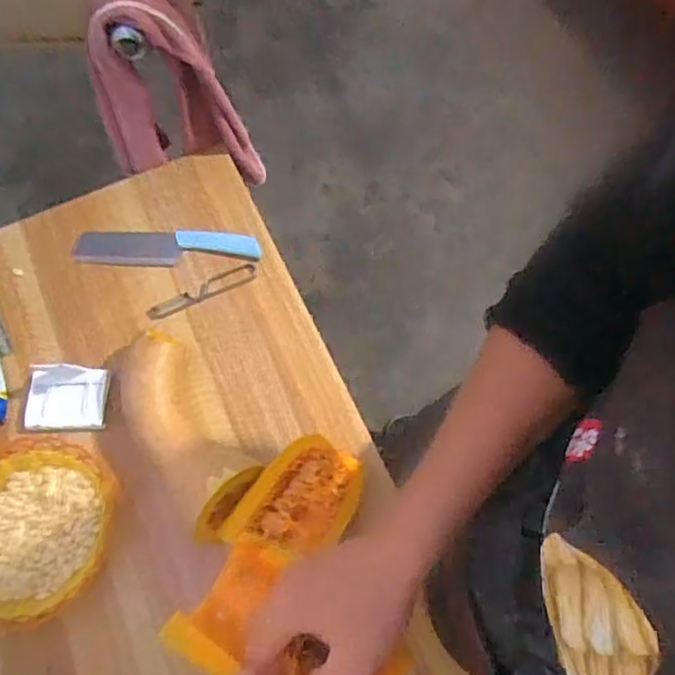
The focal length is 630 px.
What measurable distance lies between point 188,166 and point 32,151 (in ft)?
3.36

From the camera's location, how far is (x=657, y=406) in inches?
10.17

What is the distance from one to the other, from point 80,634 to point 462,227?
146.3 cm

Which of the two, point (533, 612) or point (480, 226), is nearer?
point (533, 612)

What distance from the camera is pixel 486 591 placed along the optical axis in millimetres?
437

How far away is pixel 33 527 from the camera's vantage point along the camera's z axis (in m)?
0.74

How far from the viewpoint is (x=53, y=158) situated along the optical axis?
1.77 m

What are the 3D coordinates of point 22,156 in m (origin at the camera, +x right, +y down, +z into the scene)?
(-0.871, -0.501, 1.732)

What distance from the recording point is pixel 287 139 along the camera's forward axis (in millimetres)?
1842

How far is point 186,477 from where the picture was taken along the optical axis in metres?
0.70

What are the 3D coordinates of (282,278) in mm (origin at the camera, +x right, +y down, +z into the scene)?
(-77, -82, 879)

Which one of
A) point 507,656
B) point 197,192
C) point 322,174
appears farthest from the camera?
point 322,174

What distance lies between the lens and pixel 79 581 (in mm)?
718

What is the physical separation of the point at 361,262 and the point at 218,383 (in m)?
0.96

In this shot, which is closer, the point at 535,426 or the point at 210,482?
the point at 535,426

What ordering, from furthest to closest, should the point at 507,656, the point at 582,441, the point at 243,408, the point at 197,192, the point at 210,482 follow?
the point at 197,192
the point at 243,408
the point at 210,482
the point at 507,656
the point at 582,441

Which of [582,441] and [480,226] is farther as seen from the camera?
[480,226]

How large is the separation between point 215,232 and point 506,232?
1.19m

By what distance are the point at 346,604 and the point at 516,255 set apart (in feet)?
5.07

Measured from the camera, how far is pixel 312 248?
5.619ft

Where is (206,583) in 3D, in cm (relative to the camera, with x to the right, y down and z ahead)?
(-15.7, 29.5, 75.2)

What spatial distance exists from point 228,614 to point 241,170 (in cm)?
71.4

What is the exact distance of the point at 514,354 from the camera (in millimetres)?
426
